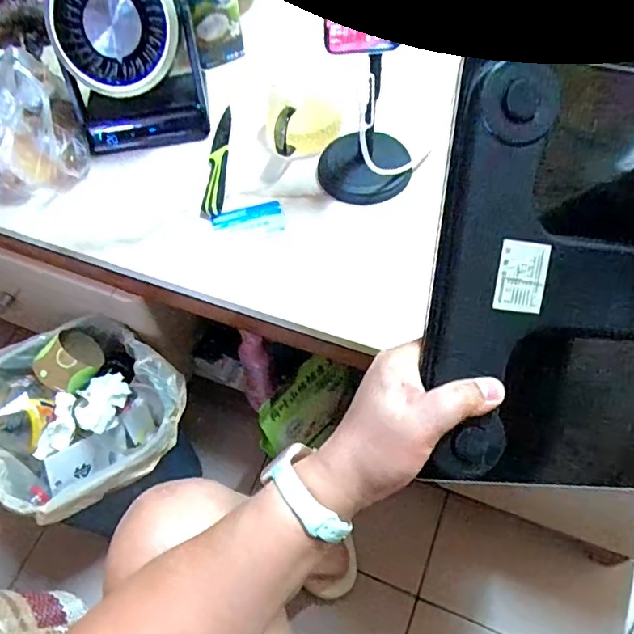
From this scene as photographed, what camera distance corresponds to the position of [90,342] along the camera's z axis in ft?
2.344

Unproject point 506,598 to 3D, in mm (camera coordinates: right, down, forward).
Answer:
(280, 419, 794)

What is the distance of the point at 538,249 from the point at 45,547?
2.990 feet

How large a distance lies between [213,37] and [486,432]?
675mm

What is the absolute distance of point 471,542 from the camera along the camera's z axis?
829mm

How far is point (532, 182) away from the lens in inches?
12.89

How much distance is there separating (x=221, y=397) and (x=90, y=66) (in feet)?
2.042

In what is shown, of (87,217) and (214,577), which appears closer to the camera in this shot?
(214,577)

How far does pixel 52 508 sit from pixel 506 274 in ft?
1.796

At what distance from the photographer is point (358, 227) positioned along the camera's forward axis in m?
0.638

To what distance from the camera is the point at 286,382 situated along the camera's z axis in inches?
27.83

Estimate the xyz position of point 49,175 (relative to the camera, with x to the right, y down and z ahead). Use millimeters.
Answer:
(-324, -172, 629)

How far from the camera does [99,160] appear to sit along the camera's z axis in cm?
68.9

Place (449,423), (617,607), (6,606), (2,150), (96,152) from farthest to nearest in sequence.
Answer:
(617,607), (96,152), (2,150), (6,606), (449,423)

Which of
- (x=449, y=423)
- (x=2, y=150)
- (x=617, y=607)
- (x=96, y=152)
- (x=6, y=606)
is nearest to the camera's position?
(x=449, y=423)

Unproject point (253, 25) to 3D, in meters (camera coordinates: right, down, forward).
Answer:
(-0.100, -0.447, 0.844)

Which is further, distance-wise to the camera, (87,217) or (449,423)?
(87,217)

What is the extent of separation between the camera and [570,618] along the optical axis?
0.782 m

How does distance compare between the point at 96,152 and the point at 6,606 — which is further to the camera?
the point at 96,152

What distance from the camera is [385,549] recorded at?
2.681 ft

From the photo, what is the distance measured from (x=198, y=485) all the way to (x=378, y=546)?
48.9cm

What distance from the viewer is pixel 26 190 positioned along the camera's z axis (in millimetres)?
639

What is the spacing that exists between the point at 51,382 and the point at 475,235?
0.583m
